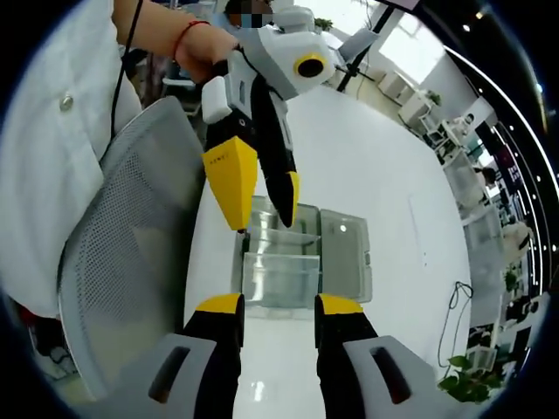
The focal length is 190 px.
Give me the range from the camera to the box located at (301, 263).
30 centimeters

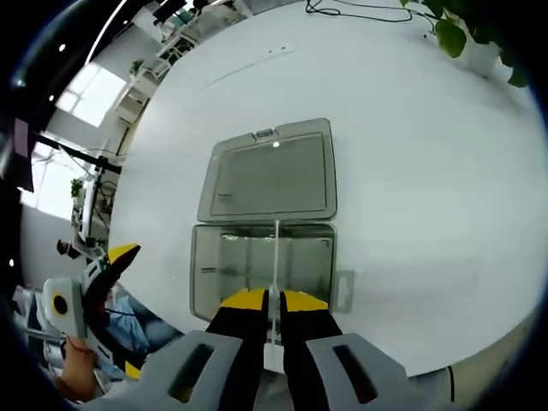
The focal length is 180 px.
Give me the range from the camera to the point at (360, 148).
19 centimeters

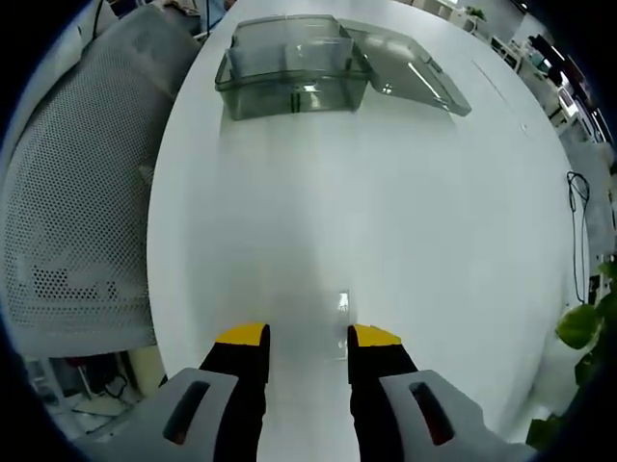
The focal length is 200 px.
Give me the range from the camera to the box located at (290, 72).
10 centimeters

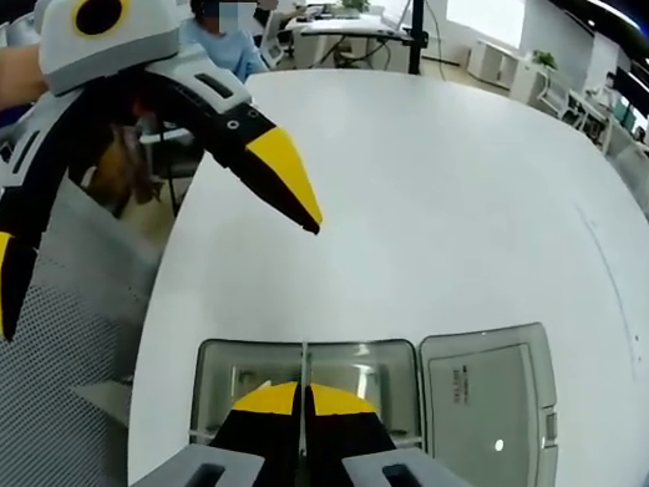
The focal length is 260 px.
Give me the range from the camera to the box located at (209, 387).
12 centimeters

